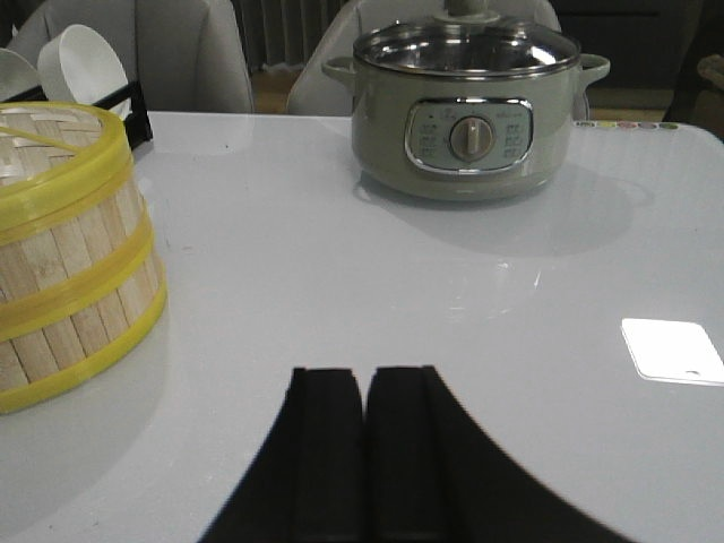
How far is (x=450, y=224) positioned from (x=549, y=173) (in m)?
0.12

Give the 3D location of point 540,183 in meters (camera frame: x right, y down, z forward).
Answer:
(0.191, -0.078, 0.586)

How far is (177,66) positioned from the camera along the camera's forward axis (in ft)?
3.11

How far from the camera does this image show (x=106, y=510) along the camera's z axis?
299mm

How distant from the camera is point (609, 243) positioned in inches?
20.61

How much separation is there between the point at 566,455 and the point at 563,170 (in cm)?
42.5

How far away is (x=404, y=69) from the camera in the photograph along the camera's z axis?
521 millimetres

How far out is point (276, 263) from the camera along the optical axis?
19.82 inches

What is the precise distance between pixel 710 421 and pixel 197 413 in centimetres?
31.6

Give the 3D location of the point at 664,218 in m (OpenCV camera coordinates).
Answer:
(0.307, -0.040, 0.564)

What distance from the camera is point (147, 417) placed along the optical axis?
0.35m

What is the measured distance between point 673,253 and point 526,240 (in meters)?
0.13

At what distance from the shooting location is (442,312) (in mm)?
432

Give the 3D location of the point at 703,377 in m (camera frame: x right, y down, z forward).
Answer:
(0.227, 0.078, 0.370)

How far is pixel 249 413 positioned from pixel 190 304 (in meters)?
0.13

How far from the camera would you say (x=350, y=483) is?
0.08 metres

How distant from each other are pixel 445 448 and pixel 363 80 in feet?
1.71

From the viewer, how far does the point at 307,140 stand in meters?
0.76

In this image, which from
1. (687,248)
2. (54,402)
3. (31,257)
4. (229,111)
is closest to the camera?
(31,257)

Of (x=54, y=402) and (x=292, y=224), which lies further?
(x=292, y=224)

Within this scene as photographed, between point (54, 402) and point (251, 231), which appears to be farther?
point (251, 231)

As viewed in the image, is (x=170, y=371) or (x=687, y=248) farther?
(x=687, y=248)

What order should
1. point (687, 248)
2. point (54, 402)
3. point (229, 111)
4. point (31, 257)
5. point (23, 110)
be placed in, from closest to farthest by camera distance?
1. point (31, 257)
2. point (54, 402)
3. point (23, 110)
4. point (687, 248)
5. point (229, 111)
